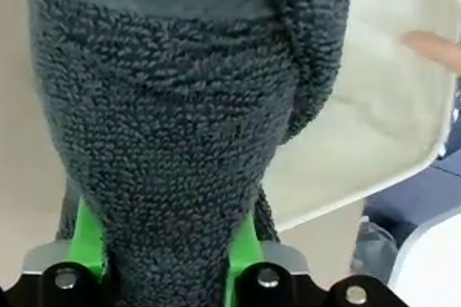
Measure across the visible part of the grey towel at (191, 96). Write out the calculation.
Real size ≈ 5.7 cm
Opposite edges: (42, 99), (329, 95)
Size in pixels = √((329 - 42)² + (99 - 95)²) = 287 px
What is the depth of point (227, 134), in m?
0.10
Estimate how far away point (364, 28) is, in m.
0.45
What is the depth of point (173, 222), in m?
0.11
